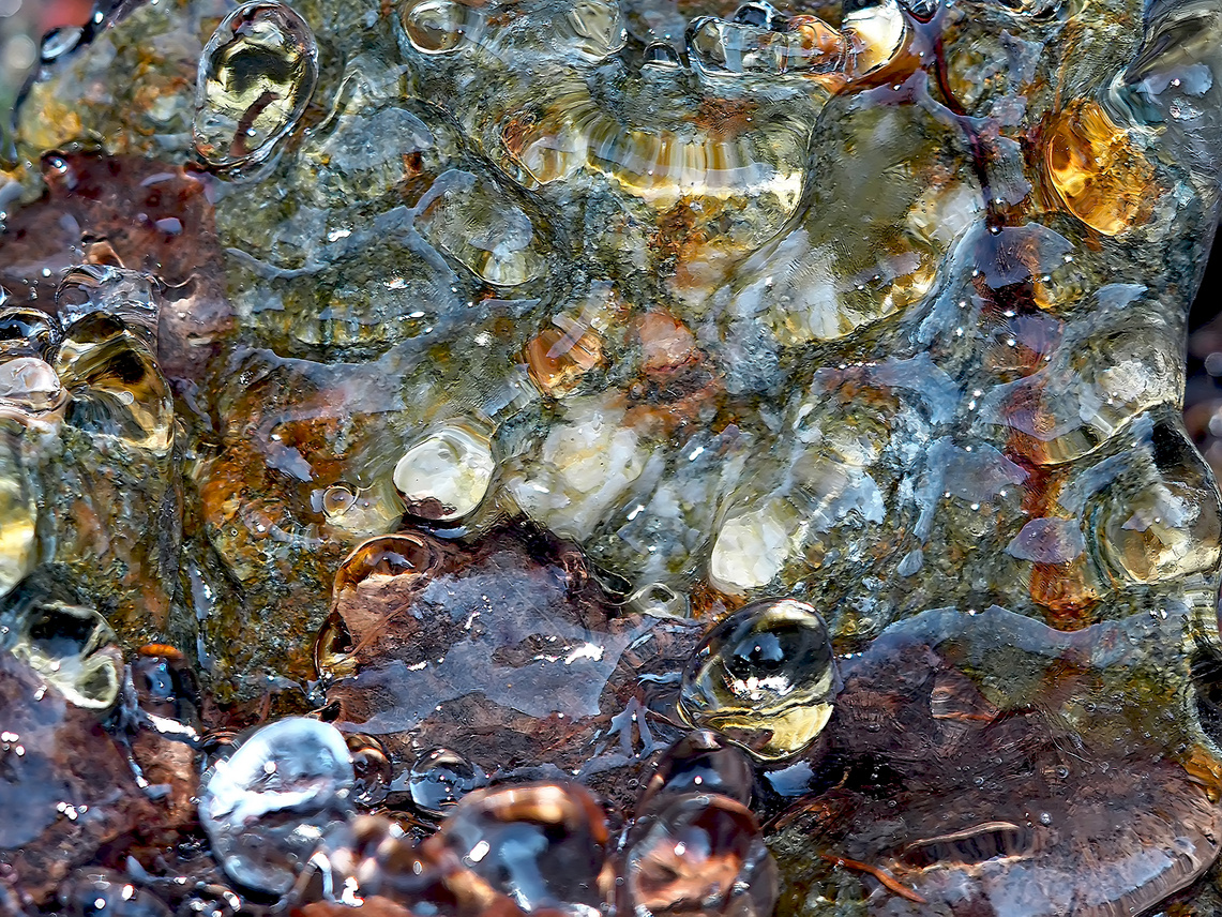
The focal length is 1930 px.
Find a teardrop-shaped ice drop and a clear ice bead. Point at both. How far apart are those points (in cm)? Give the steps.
Teardrop-shaped ice drop: at (253, 84), depth ≈ 12.0 cm
Clear ice bead: at (276, 801), depth ≈ 10.7 cm
Difference across the image ≈ 4.2 cm
Depth difference = 12.0 − 10.7 = 1.3 cm
Straight-line distance = √(difference across the image² + depth difference²) = √(4.2² + 1.3²) = 4.4 cm
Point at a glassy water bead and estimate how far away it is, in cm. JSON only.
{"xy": [530, 848], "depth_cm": 9.8}
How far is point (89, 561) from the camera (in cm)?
11.2
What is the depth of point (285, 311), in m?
0.12
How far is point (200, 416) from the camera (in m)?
0.12
